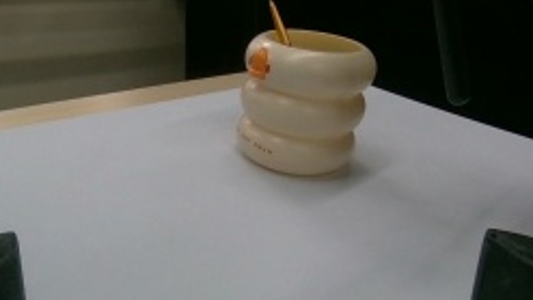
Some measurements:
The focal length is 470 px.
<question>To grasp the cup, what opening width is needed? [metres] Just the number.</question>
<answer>0.094</answer>
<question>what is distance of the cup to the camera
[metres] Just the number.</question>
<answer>0.349</answer>
